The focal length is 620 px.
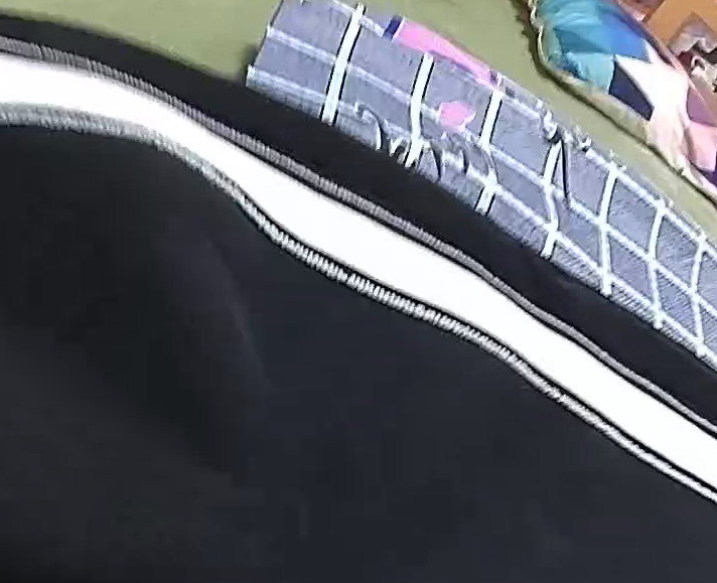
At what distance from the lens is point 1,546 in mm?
99

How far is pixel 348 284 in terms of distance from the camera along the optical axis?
0.203m

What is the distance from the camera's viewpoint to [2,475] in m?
0.108

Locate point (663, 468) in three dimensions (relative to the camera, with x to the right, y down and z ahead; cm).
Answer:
(13.3, 6.4, 23.6)

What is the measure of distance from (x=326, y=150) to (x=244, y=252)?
0.075 meters

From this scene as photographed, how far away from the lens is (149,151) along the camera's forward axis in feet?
0.599

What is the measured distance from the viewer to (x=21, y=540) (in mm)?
101

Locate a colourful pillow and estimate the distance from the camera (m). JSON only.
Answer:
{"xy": [623, 57], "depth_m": 0.664}

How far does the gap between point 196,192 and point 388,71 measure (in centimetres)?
19.4

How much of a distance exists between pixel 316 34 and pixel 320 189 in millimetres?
150

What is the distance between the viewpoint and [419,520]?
16.2 centimetres

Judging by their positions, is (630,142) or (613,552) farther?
(630,142)

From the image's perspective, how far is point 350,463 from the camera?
161mm

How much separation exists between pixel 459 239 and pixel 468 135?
0.106 m

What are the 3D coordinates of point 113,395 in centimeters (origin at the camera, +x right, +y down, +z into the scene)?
(-5.6, 2.3, 13.5)

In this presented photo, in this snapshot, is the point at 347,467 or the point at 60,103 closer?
the point at 347,467

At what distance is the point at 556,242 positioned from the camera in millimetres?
312
